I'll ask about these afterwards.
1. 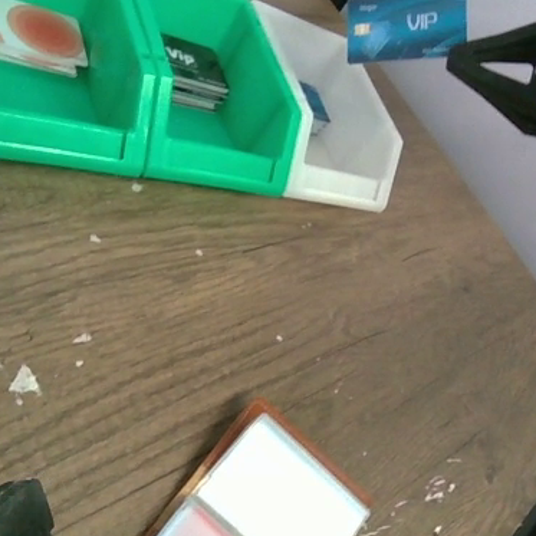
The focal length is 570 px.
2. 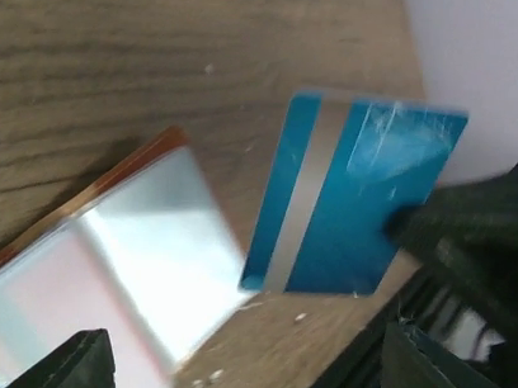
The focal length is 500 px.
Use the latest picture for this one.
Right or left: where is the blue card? Right
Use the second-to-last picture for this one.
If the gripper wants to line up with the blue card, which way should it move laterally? Right
